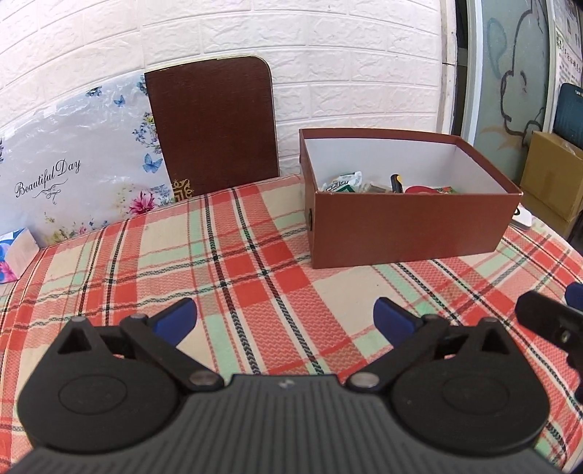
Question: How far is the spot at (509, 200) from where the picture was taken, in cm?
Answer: 25.0 cm or so.

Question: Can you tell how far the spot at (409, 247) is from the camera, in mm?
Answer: The camera is 296 mm from the spot at (409, 247).

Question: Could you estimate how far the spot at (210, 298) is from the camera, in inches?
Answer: Depth: 11.4 in.

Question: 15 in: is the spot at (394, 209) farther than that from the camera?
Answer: no

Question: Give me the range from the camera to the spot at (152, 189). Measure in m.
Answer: Roughly 0.447 m from the viewpoint.

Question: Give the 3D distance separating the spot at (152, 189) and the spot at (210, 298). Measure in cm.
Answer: About 27.0 cm apart.

